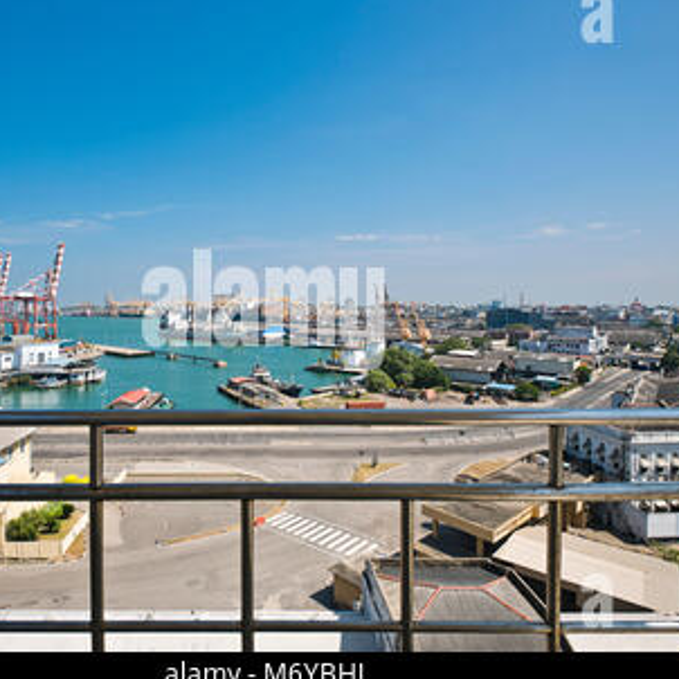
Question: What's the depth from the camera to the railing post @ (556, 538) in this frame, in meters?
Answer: 1.54 meters

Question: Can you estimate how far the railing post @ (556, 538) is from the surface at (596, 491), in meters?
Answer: 0.16 meters

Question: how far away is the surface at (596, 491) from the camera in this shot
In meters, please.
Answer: 1.52 meters

